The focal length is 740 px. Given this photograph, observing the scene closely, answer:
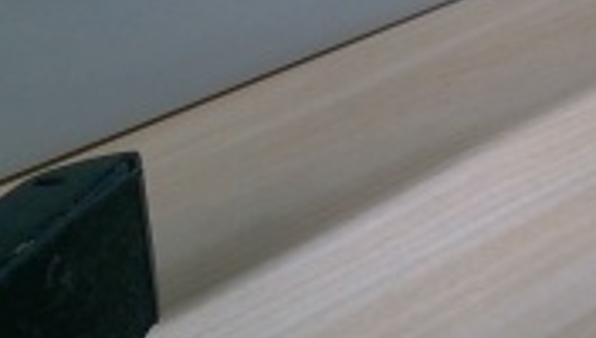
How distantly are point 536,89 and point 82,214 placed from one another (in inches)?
5.94

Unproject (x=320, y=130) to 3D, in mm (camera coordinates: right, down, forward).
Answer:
(6, -10, 190)

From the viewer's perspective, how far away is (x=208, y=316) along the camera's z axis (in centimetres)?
16.6

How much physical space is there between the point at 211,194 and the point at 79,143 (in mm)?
31

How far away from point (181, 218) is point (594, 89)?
0.387ft

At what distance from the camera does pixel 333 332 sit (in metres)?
0.16

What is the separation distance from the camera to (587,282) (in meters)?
0.17

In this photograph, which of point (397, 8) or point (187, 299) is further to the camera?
point (397, 8)

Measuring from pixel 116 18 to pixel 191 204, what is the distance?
0.159 ft

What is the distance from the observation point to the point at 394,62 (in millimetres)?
202

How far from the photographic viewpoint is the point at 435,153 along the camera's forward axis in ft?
0.62

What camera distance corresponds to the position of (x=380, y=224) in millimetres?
177

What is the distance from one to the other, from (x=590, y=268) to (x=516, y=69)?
0.06 m

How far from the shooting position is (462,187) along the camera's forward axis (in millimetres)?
183

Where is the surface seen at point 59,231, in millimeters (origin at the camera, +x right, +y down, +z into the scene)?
(-22, 6, 76)

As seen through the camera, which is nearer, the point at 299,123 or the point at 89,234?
the point at 89,234

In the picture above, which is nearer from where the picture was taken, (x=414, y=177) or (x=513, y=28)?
(x=414, y=177)

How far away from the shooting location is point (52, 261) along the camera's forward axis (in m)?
0.07

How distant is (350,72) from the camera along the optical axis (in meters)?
0.20

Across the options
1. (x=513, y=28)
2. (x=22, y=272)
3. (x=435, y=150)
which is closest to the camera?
(x=22, y=272)

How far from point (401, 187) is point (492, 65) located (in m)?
0.05

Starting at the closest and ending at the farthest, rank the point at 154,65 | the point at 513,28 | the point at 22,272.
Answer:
the point at 22,272 < the point at 154,65 < the point at 513,28

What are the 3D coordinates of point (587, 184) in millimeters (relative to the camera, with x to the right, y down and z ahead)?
(77, 4, 185)
